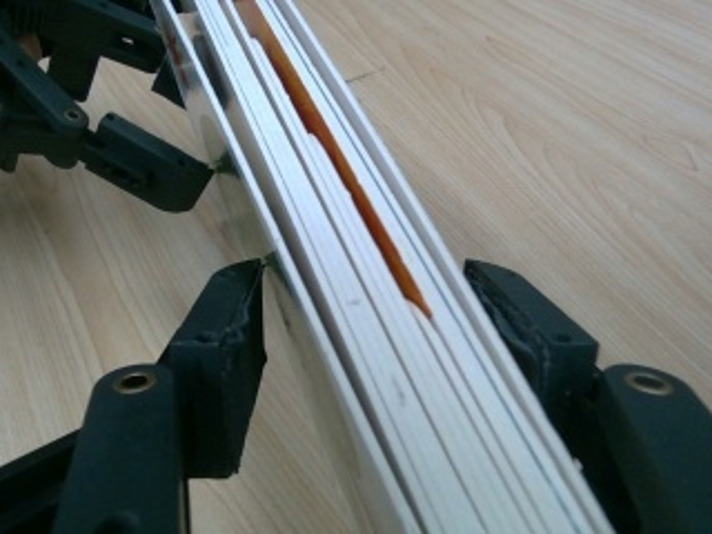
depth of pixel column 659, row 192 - 0.249 meters
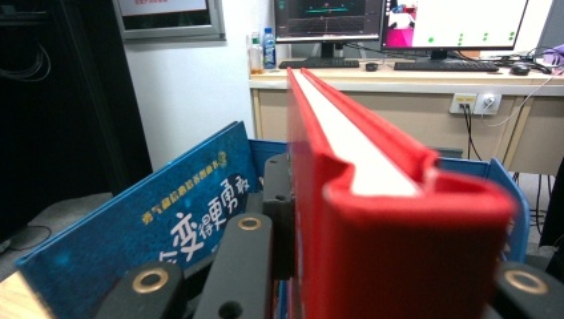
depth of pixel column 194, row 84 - 1.548 meters
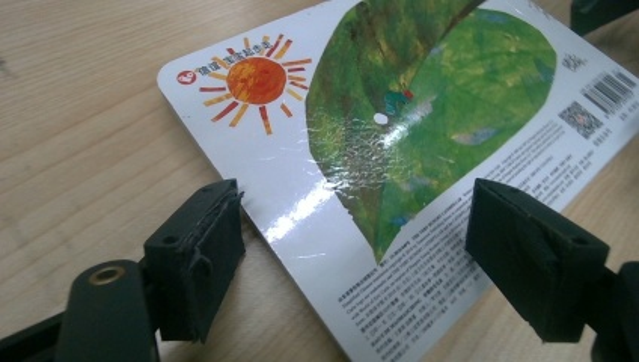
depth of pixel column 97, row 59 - 0.131 meters
